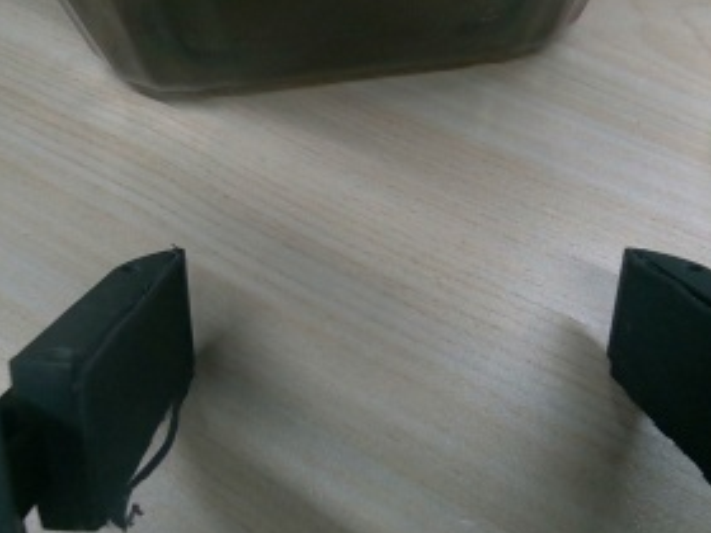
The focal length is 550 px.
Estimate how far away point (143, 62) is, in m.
0.121
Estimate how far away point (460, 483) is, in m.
0.093
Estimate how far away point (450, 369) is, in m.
0.103
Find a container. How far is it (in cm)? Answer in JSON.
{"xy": [212, 13], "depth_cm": 11.2}
